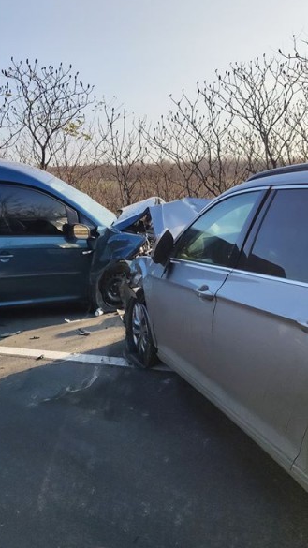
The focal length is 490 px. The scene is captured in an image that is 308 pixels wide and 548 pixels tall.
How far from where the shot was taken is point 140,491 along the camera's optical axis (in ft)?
9.29

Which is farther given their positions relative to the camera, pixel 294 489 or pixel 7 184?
pixel 7 184

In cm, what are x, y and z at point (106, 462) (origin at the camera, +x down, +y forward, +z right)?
(118, 312, -30)

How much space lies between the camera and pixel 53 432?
349cm

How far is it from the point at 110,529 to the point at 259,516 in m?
0.78

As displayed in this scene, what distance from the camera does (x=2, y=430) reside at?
11.5 feet

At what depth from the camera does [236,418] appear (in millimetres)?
2870

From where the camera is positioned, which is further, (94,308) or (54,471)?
(94,308)

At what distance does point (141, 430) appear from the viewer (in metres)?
3.52

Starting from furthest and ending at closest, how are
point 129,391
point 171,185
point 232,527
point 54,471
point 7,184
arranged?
point 171,185
point 7,184
point 129,391
point 54,471
point 232,527

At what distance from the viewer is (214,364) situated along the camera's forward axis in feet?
10.1

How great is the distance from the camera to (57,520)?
259 centimetres

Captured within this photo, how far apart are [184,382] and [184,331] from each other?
916 mm

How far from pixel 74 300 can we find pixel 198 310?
338cm

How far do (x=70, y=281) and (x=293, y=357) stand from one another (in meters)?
4.36

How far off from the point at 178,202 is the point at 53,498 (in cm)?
463

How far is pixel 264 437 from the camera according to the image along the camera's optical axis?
8.52 ft

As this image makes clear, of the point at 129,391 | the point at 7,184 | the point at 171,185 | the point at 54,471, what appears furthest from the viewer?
the point at 171,185

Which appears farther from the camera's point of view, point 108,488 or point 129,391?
point 129,391

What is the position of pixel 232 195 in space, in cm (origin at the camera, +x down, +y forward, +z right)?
(-54, 341, 54)

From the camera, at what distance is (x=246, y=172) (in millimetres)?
11438

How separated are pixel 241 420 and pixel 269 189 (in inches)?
53.3

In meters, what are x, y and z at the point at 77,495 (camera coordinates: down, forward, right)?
(1.24, 2.79, -0.43)
